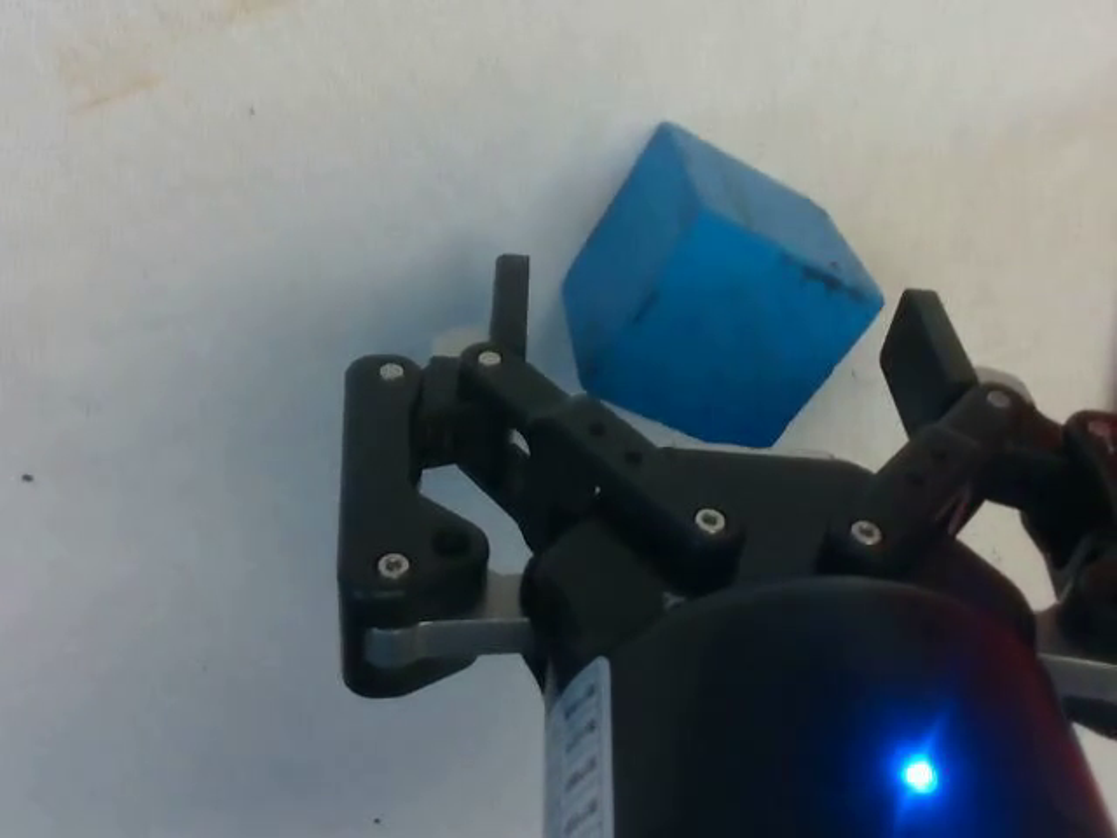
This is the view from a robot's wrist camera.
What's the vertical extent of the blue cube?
2.2 inches
